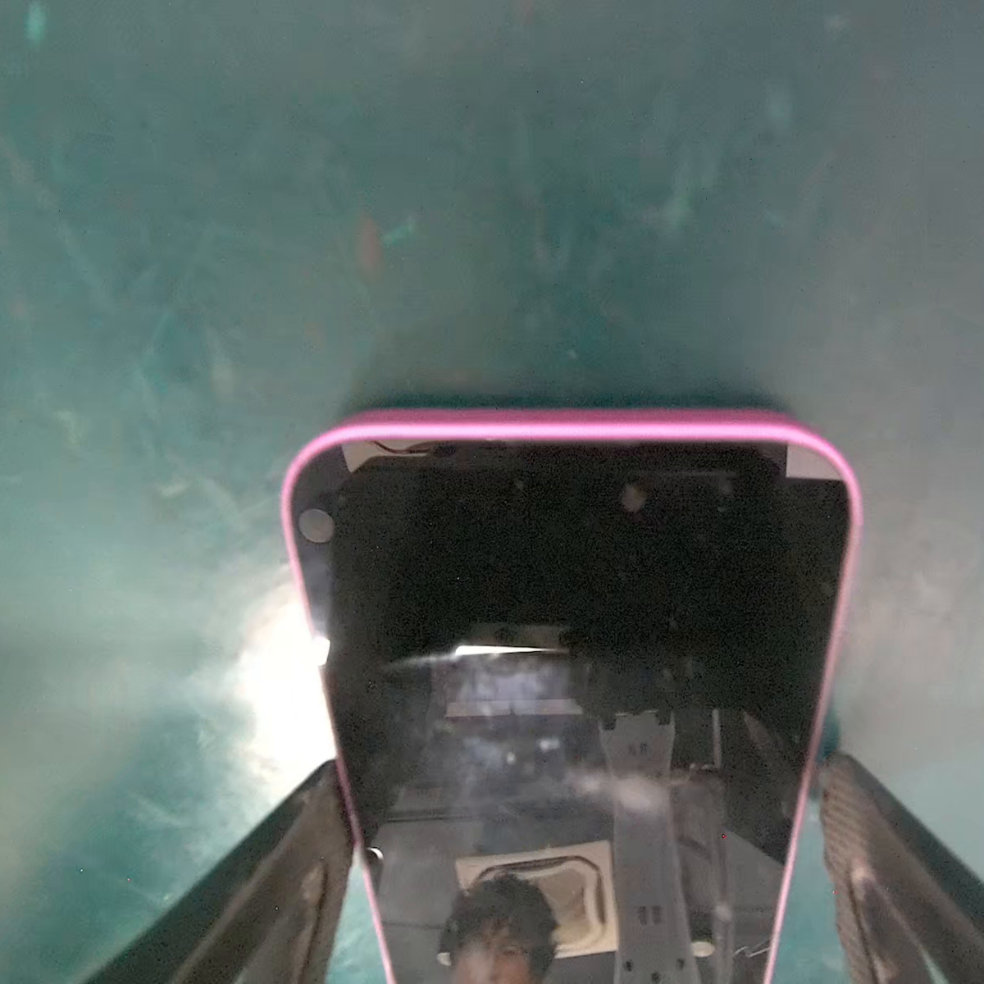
Gripper needs to face the pink-edged phone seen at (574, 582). What's the shift across and up/down, in centimeters?
0.1 centimetres to the right, then 4.4 centimetres up
